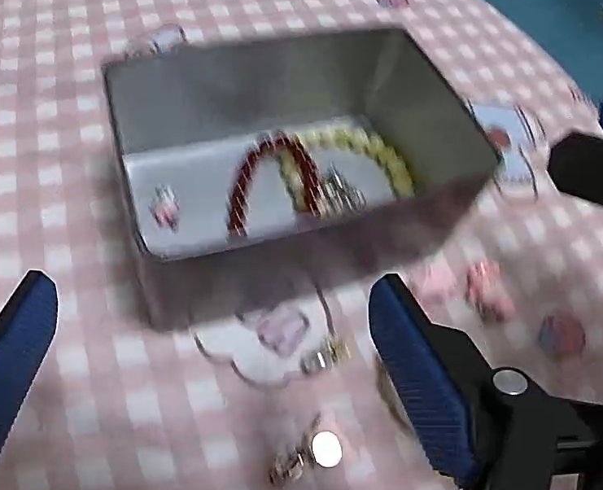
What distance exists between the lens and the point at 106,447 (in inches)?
6.70

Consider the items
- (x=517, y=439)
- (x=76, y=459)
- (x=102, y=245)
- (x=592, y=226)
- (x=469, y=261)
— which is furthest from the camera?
(x=592, y=226)

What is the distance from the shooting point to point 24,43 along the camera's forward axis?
26.7 cm

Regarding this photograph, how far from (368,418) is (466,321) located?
0.222 ft

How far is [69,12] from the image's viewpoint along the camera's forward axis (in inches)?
11.36

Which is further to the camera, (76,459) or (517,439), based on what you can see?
(76,459)

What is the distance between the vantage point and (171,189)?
0.763 ft

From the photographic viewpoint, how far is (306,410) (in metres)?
0.195

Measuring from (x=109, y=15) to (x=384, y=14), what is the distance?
20.4 centimetres

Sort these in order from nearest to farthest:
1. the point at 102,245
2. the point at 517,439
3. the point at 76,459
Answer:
the point at 517,439
the point at 76,459
the point at 102,245

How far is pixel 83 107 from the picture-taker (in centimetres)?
24.9

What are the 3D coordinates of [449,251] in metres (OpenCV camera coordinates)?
(0.075, 0.006, 0.247)

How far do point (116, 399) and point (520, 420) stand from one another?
153 mm

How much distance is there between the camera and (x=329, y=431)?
19.2cm

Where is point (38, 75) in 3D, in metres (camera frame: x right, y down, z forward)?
(-0.155, -0.098, 0.255)

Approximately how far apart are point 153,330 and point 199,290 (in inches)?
1.61

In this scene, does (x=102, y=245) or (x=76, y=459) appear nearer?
(x=76, y=459)

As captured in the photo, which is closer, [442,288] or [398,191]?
[442,288]

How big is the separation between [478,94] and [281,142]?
6.24 inches

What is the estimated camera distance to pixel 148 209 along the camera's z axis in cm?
22.4

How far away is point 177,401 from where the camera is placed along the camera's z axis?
0.610 ft

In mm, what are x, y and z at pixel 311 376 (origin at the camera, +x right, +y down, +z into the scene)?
(5, 54, 202)

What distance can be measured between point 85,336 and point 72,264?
3.5cm
